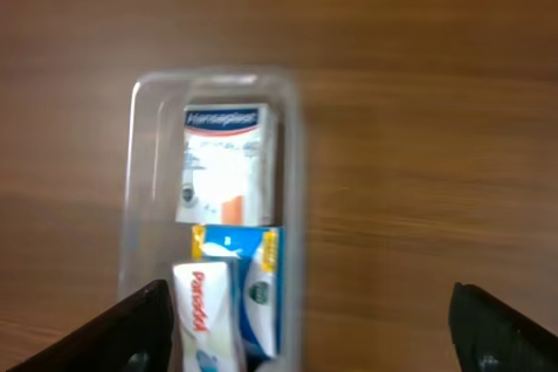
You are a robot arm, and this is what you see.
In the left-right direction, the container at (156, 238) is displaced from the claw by 16.5 centimetres to the left.
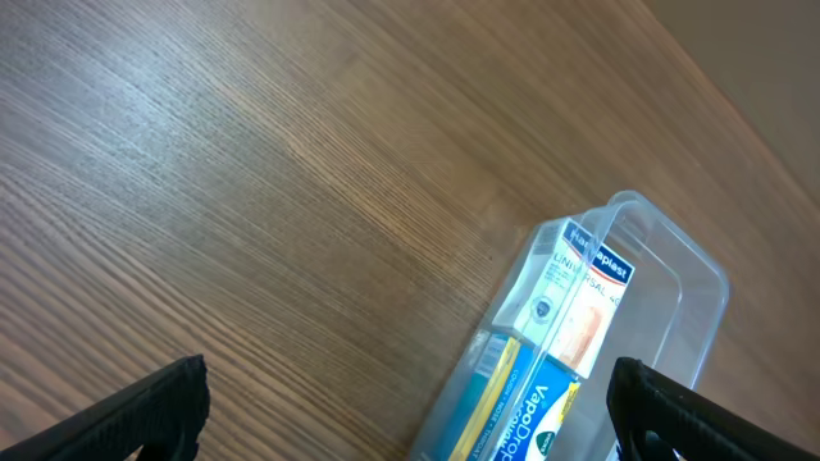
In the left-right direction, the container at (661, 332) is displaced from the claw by 21.7 centimetres to the right.
